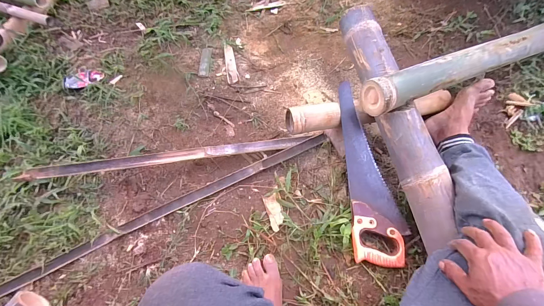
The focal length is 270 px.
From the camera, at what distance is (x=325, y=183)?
0.74 m

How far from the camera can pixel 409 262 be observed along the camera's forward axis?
619 mm

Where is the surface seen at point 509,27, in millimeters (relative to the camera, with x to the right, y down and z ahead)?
(887, -469, 994)

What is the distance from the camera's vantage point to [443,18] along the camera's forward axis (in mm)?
1046

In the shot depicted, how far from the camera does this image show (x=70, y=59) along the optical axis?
104.9 cm

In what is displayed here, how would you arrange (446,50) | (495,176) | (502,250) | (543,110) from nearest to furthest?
(502,250) → (495,176) → (543,110) → (446,50)

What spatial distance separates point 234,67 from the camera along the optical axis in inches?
38.54

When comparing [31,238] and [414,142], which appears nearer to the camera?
[414,142]

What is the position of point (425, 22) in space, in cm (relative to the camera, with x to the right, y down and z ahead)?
(60.1, -51.0, 104.2)

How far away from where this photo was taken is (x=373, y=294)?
2.001ft

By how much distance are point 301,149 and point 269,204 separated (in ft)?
0.62

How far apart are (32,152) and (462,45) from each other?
149.8 centimetres

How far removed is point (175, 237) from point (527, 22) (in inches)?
56.79

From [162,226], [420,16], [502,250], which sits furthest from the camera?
[420,16]

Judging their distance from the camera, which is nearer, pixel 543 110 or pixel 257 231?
pixel 257 231

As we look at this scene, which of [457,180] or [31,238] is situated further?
[31,238]

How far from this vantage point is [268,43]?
1041mm

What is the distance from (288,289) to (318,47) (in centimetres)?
83.4

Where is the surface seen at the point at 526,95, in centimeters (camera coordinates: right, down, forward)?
(79.2, -17.9, 82.7)

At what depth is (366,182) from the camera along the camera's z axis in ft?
2.19

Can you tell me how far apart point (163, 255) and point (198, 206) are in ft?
0.48

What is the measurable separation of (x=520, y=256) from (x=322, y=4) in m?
1.09

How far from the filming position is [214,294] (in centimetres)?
24.5
